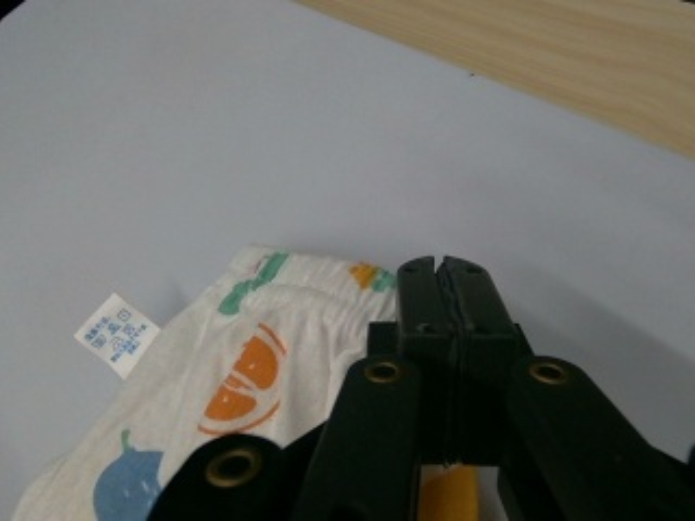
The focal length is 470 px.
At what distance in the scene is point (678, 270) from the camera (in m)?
0.14

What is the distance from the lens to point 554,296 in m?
0.15

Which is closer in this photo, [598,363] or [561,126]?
[598,363]

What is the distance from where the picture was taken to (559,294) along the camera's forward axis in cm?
14.5

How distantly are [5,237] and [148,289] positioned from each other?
4.58 inches

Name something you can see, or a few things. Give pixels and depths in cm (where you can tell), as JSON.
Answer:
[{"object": "gathered hem", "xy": [289, 315]}, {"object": "white label", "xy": [116, 331], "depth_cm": 19.7}]

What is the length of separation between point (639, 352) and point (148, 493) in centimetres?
14.0

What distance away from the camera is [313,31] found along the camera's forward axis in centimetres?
26.3

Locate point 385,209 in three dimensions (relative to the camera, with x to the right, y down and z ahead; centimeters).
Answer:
(1.6, -2.0, 18.6)

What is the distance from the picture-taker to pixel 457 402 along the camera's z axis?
79 millimetres

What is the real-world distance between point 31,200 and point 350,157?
0.622 feet

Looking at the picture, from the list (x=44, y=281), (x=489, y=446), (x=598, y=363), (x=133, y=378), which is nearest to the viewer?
(x=489, y=446)

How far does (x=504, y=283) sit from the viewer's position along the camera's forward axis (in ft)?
0.51

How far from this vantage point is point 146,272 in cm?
21.4

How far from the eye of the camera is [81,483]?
0.14 metres

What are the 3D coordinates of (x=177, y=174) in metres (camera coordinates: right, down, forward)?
(-0.084, -0.043, 0.243)

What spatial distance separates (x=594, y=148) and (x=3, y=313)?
0.27 metres

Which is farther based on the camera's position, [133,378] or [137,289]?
[137,289]
